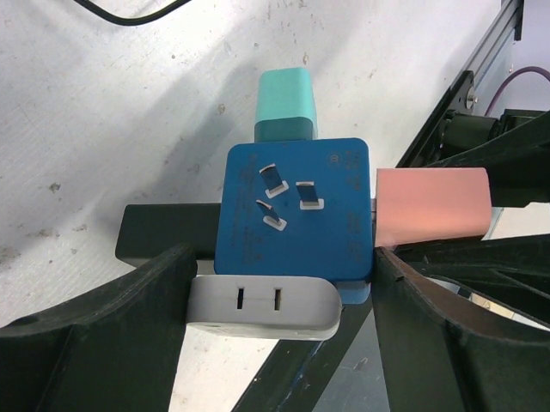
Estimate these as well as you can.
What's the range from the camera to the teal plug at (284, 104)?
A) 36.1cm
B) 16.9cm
B)
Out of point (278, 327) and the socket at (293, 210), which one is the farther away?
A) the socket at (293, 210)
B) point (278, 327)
A)
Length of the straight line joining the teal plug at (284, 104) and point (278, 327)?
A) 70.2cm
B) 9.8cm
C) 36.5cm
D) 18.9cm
B)
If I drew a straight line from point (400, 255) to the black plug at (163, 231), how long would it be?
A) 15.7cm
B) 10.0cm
B)
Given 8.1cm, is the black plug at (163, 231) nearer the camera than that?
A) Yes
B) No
B)
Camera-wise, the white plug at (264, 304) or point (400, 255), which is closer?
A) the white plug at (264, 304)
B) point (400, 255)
A)
